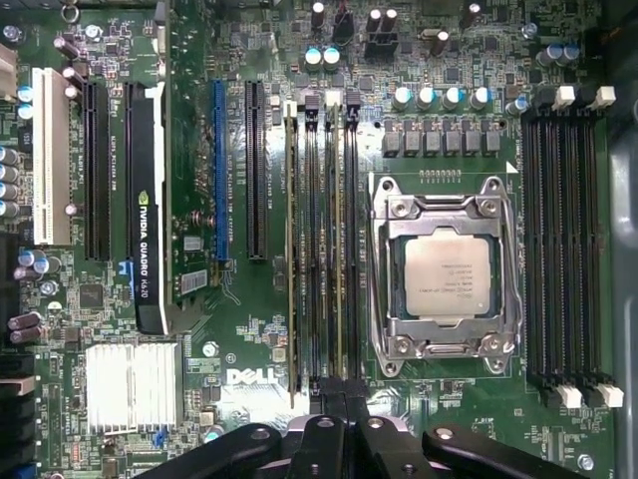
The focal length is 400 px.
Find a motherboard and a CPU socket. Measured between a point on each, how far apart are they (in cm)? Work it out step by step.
Motherboard: at (264, 199), depth ≈ 20.2 cm
CPU socket: at (444, 291), depth ≈ 19.8 cm
Offset across the image ≈ 10.2 cm
Depth offset = 20.2 - 19.8 = 0.4 cm
Distance = √(offset across the image² + depth offset²) = √(10.2² + 0.4²) = 10.2 cm
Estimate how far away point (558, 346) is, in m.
0.202
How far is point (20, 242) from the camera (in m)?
0.197
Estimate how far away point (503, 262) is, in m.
0.205
